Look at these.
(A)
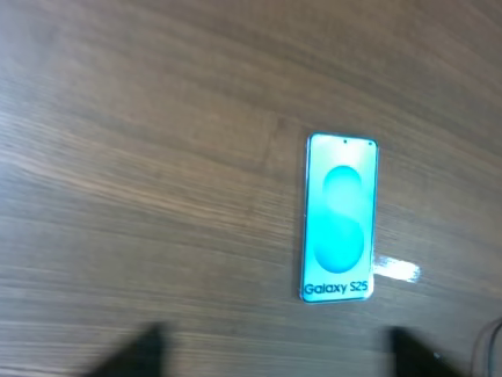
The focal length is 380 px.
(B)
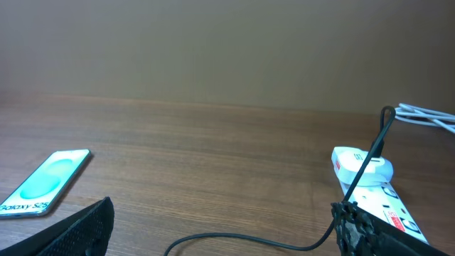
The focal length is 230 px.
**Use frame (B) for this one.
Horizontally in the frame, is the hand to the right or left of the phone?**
right

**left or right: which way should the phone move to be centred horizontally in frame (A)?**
left

